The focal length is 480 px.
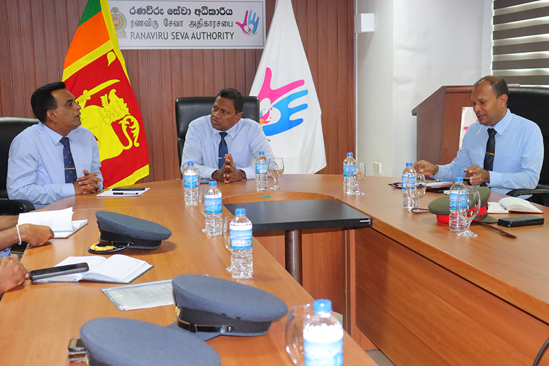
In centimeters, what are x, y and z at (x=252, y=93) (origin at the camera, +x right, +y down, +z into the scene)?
(-19, -79, 424)

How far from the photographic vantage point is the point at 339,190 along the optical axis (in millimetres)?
2449

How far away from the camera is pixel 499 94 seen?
2.59m

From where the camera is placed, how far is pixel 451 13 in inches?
157

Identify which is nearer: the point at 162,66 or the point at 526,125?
the point at 526,125

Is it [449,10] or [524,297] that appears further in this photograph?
[449,10]

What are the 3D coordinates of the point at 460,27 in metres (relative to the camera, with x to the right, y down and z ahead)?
(1.56, -1.30, 4.04)

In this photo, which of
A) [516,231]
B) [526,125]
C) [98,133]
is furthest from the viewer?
[98,133]

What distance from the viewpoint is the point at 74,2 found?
404 cm

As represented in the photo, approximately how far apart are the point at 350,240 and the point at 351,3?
118 inches

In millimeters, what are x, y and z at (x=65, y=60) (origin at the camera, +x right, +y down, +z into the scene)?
(-1662, -978, 3824)

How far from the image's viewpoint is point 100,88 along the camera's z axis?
153 inches

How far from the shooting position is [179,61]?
431cm

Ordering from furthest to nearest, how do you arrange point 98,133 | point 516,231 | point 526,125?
point 98,133 → point 526,125 → point 516,231

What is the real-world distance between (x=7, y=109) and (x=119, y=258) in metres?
3.41

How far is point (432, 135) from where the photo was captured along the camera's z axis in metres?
3.69

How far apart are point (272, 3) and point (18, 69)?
227 centimetres

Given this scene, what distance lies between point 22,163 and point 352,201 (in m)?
1.74

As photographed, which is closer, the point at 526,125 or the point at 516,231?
the point at 516,231

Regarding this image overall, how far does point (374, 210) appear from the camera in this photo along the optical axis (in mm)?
1972

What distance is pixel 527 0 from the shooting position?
3691 millimetres

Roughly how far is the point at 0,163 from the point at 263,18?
2.58 m

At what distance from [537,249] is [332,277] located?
1177mm
